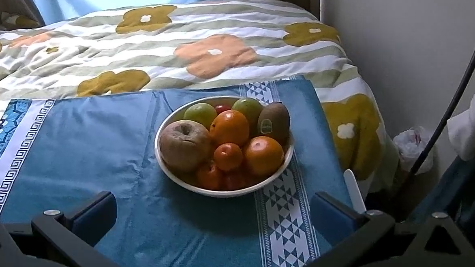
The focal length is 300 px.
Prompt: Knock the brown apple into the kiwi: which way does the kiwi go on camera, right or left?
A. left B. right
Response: B. right

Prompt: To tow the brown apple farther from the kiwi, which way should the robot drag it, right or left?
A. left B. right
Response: A. left

